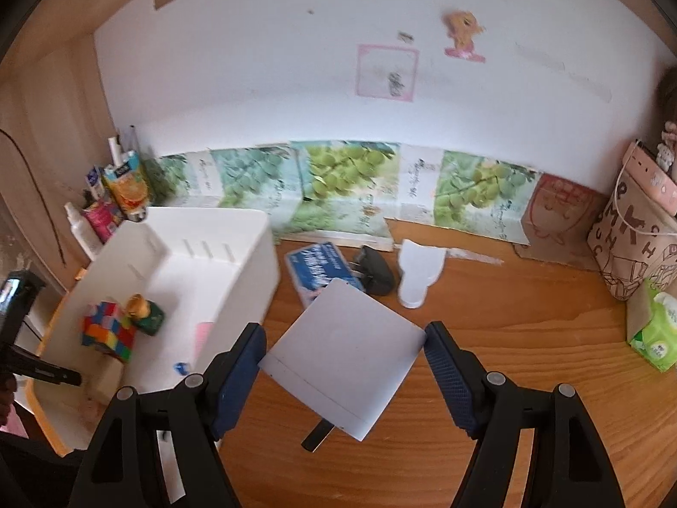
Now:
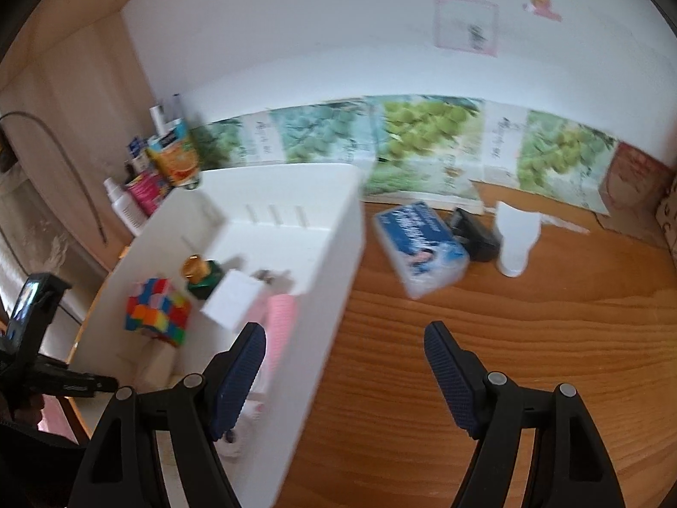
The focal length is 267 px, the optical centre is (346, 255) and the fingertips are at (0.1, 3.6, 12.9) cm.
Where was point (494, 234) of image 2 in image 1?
[396, 269]
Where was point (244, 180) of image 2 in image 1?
[181, 218]
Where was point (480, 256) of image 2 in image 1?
[374, 290]
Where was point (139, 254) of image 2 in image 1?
[94, 276]
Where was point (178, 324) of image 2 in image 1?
[125, 344]
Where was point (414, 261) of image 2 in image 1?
[314, 296]
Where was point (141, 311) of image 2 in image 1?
[95, 330]
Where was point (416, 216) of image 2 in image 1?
[322, 255]
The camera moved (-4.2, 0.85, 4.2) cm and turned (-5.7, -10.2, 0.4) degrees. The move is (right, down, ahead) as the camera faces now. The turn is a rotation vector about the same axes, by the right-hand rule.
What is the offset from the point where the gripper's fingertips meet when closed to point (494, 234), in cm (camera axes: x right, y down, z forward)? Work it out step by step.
In image 1: (396, 269)
Lens distortion: too large to triangulate
Depth by eye ≈ 23.5 cm
Right of the camera ≈ 14.8 cm
Down from the camera ≈ -2.1 cm
Offset = (right, down, depth) - fingertips = (14.8, -2.1, 23.5) - (0.1, 3.6, 12.9) = (14.7, -5.7, 10.6) cm
Is that point where the fingertips would close? no
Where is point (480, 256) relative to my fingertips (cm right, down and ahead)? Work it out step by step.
In image 1: (374, 290)
Lens distortion: too large to triangulate
Depth by eye ≈ 21.8 cm
Right of the camera ≈ 12.0 cm
Down from the camera ≈ 0.1 cm
Offset = (right, down, depth) - fingertips = (12.0, 0.1, 21.8) - (0.1, 3.6, 12.9) = (11.9, -3.5, 8.9) cm
Is that point where the fingertips would close? no
